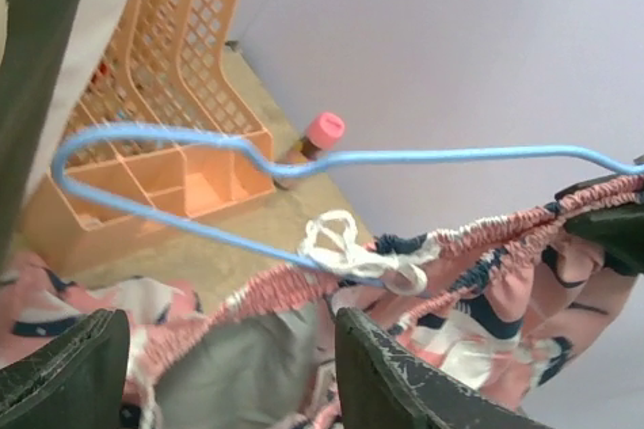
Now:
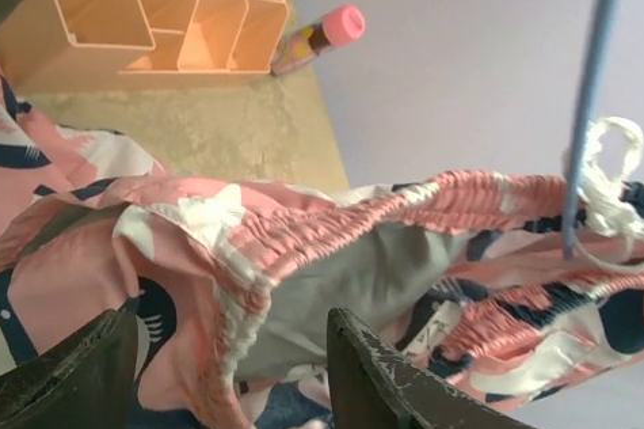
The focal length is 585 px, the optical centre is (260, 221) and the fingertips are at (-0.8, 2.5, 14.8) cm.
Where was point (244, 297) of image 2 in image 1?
[141, 394]
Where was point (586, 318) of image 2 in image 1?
[468, 325]
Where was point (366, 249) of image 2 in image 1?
[264, 336]
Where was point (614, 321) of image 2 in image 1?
[486, 320]
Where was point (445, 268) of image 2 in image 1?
[310, 332]
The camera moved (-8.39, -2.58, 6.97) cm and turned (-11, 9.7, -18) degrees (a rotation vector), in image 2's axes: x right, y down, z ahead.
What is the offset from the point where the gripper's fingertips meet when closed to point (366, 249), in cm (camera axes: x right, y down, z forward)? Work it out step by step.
Same point in image 1: (264, 336)
Lens distortion: small
With the camera's turn undone = (264, 336) rotated by (11, -9.7, 18) degrees = (148, 205)
Parallax in x = 148 − 366 = -218 px
Pixels from centre = 148 − 260 = -112 px
Depth = (focal length × move right − pixels from centre × move ahead) ÷ parallax = (585 × (-8.39) − (-112) × 6.97) ÷ (-218) = (-4908.15 − (-780.64)) ÷ (-218) = -4127.51 ÷ (-218) = 18.9 cm
Right of the camera = (x − centre x) × depth ÷ focal length = (366 − 260) × 18.9 ÷ 585 = 3.4 cm
Down from the camera = (y − centre y) × depth ÷ focal length = (249 − 221) × 18.9 ÷ 585 = 0.9 cm
From the fingertips = (right, down, depth) − fingertips = (3.4, 0.9, 18.9) − (-0.8, 2.5, 14.8) = (4.2, -1.6, 4.1) cm
Between the fingers? no
